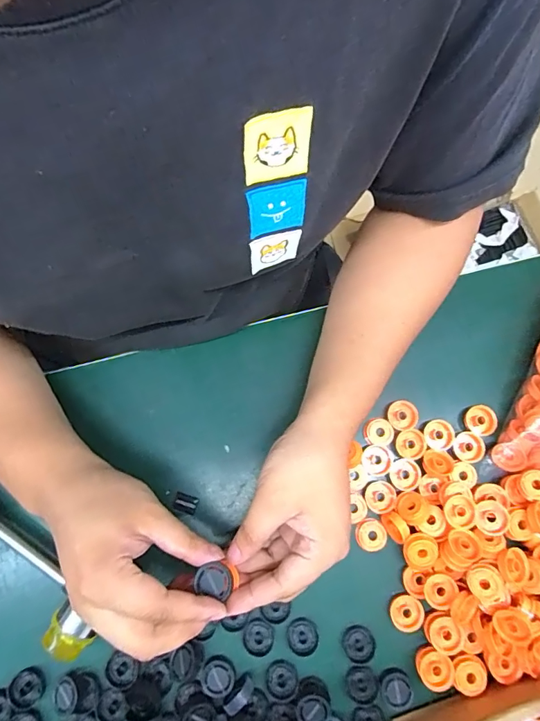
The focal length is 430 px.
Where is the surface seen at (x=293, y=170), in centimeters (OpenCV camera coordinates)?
(1.3, -10.5, 24.0)

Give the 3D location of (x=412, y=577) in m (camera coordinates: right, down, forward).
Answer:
(0.115, 0.175, 0.348)

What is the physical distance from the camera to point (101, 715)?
1.074 ft

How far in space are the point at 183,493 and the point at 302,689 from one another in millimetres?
174

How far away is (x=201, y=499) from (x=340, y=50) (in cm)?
32.3

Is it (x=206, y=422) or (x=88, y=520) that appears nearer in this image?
(x=88, y=520)

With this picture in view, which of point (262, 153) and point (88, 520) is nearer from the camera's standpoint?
point (262, 153)

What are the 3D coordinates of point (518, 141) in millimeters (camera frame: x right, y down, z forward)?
(179, -158, 311)

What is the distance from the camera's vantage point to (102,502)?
275 mm

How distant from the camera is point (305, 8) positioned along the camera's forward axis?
174 mm

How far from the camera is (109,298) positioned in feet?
0.960

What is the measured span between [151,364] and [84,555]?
0.178 m

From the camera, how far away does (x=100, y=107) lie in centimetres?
18.6

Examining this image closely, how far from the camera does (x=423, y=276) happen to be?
338 mm

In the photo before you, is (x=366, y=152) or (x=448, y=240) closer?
(x=366, y=152)

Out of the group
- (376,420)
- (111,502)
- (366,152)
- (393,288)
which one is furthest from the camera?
(376,420)

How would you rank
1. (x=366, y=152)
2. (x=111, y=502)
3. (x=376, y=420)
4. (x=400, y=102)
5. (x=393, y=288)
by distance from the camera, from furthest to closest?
(x=376, y=420)
(x=393, y=288)
(x=111, y=502)
(x=366, y=152)
(x=400, y=102)

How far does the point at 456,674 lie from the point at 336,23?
1.375 feet

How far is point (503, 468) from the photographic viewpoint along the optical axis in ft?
1.191

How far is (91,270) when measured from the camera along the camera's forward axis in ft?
0.875

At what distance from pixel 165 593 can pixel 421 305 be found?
0.886ft

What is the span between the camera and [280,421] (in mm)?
395

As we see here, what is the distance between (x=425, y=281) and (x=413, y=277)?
0.040 feet
